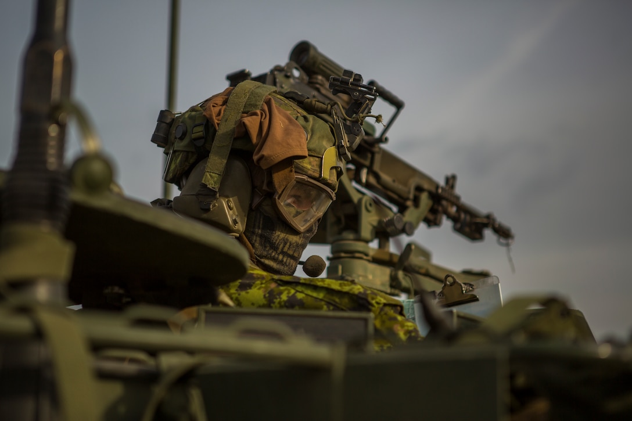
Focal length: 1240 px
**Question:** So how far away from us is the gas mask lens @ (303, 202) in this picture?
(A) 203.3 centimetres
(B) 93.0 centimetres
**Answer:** A

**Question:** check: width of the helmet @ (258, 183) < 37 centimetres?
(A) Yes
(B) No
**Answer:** A

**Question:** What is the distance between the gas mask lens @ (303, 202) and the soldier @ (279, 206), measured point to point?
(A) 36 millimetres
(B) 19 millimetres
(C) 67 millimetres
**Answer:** C

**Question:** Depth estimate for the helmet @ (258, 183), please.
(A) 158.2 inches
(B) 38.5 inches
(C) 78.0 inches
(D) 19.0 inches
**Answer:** C

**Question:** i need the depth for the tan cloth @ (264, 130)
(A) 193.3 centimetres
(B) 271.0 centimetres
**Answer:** A

